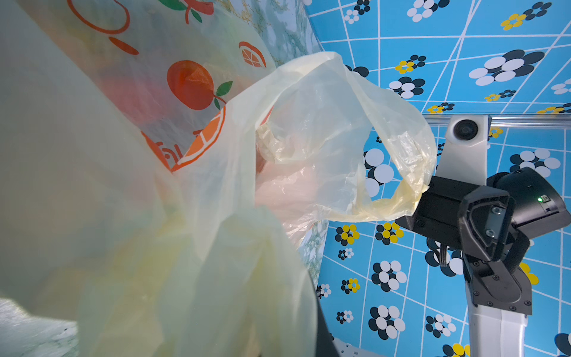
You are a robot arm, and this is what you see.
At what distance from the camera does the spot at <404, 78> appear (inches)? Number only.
26.1
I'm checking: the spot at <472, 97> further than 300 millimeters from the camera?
yes
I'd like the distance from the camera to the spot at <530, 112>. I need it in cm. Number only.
65.7
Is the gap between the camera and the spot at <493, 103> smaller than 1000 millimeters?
yes
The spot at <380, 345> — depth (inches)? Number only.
27.3
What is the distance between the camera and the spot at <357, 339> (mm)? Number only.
726
